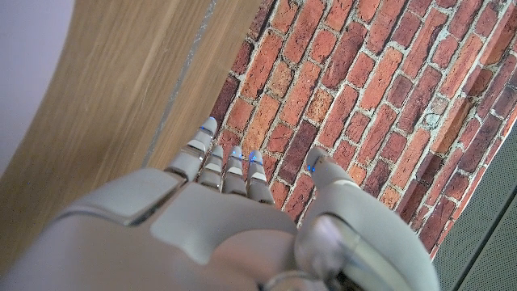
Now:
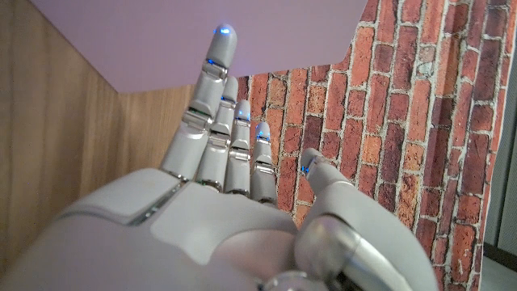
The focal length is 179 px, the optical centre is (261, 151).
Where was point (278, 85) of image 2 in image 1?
[284, 72]
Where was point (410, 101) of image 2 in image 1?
[406, 146]
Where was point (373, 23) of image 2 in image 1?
[404, 49]
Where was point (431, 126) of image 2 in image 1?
[414, 177]
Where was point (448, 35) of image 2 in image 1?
[464, 95]
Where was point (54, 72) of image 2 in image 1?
out of view
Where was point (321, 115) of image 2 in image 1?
[318, 125]
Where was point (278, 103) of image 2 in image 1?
[277, 93]
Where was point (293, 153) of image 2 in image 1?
[276, 155]
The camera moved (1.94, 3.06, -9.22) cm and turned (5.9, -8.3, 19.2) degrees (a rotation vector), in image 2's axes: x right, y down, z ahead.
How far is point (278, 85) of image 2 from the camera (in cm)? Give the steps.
Match in image 1: (284, 72)
Lens distortion: small, but non-square pixels can throw off triangulation
Estimated depth ≈ 63.9 cm
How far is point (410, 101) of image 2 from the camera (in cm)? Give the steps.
Match in image 1: (406, 146)
Lens distortion: small
Corrected for the turn = (406, 146) rotated by (-5.9, 8.3, -19.2) degrees = (444, 106)
Parallax in x = 444 - 410 = 34 px
Pixels from centre = 444 - 261 = 183 px
Depth = (focal length × move right - pixels from centre × move ahead) / parallax = (179 × 1.94 - 183 × (-9.22)) / 34 = (347.26 - (-1687.26)) / 34 = 2034.52 / 34 = 59.8 cm
